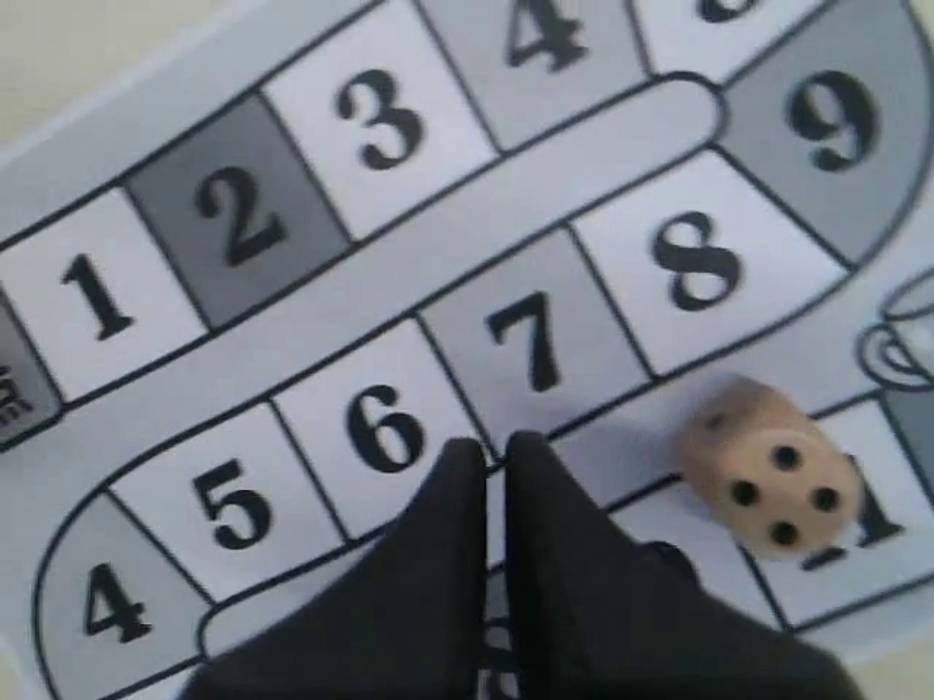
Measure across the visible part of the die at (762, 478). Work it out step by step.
True span ≈ 2.8 cm
Edges: (721, 520), (815, 426)
Span in the image = sqrt((815 - 721)^2 + (520 - 426)^2) = 133 px
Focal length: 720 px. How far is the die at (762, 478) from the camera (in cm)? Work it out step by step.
Depth = focal length * true span / span in the image = 720 * 2.8 / 133 = 15.2 cm
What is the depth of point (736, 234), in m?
0.176
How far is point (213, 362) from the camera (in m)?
0.195
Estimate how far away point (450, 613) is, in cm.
6.6
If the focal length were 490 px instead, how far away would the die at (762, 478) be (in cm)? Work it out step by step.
Depth = focal length * true span / span in the image = 490 * 2.8 / 133 = 10.3 cm
